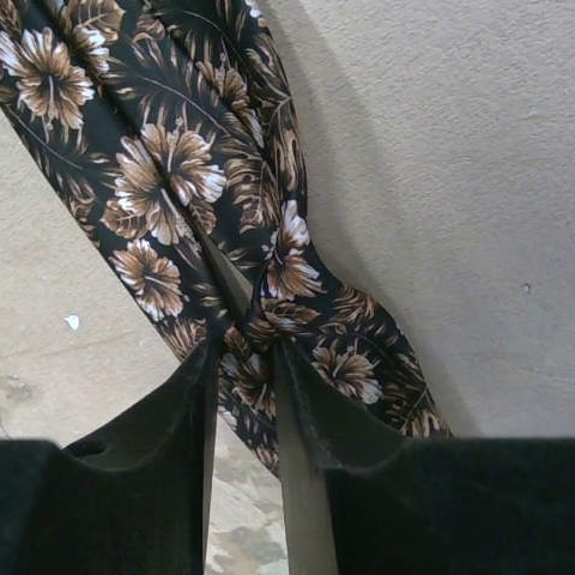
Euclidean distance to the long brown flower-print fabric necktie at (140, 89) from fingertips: 7 cm
